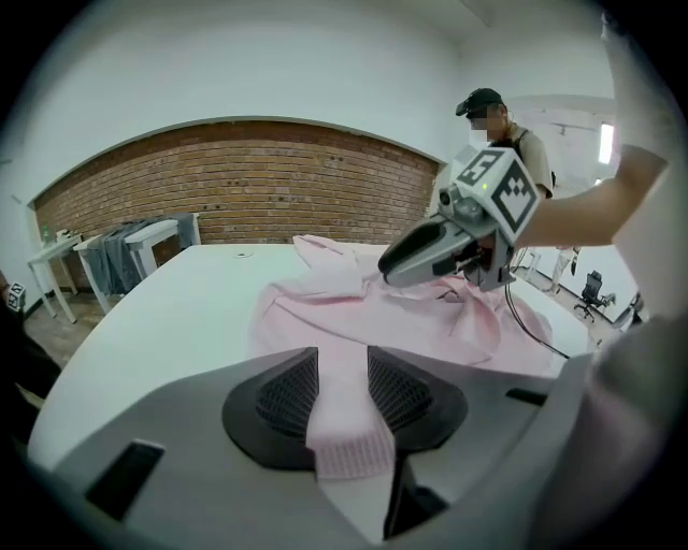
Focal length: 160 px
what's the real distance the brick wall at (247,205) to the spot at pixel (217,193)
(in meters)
0.262
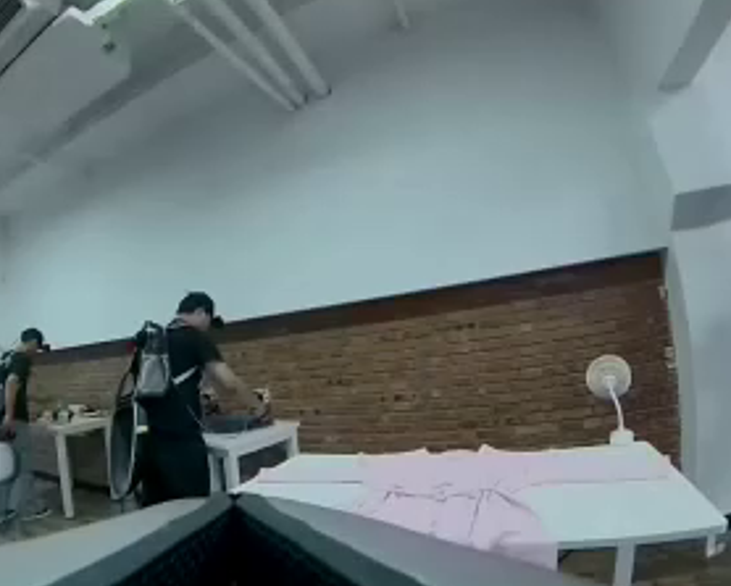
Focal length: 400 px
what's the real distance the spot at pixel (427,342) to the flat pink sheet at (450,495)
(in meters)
1.411
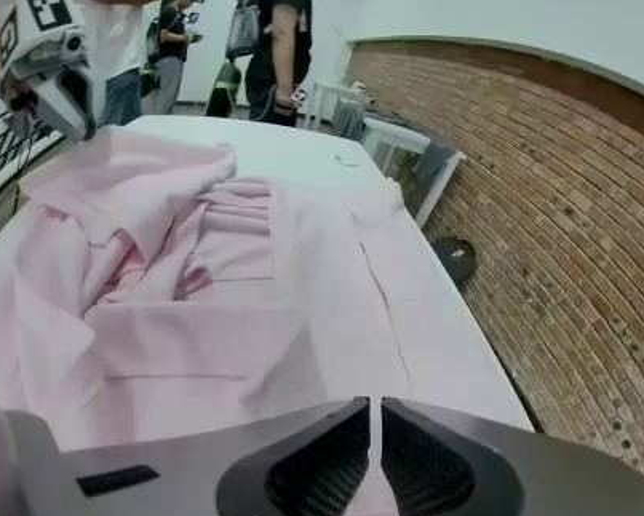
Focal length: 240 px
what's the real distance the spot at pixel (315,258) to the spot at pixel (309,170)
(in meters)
0.244
